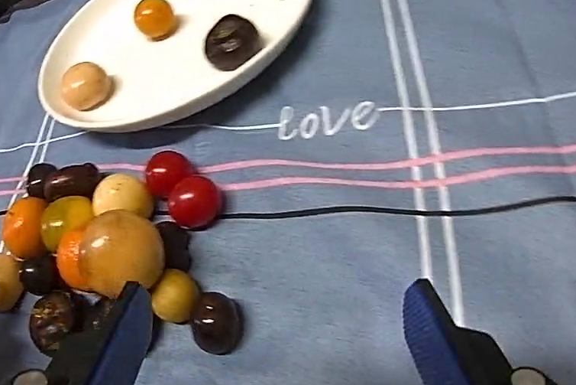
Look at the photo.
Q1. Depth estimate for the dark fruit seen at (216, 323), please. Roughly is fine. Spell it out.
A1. Two hundred seventeen millimetres

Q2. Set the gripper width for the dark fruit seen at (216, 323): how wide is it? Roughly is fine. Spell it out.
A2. Twenty-six millimetres

